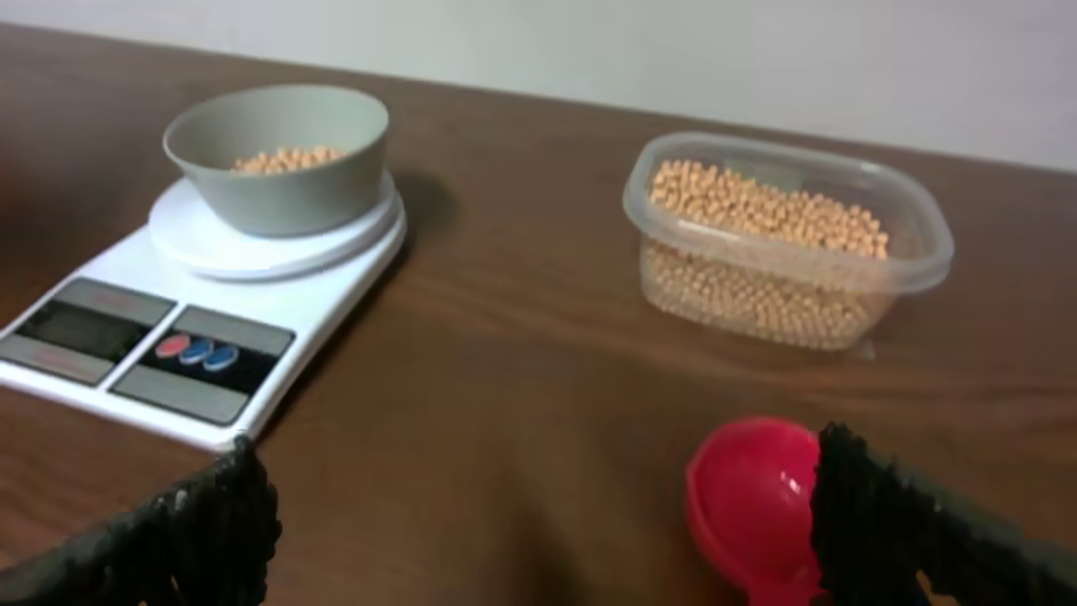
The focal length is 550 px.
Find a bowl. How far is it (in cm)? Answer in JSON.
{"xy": [281, 204], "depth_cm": 27.7}
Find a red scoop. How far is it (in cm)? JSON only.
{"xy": [758, 457], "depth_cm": 22.2}
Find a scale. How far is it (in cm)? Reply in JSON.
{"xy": [174, 335], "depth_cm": 28.0}
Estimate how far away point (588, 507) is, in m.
0.23
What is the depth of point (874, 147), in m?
0.51
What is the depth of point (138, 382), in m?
0.26
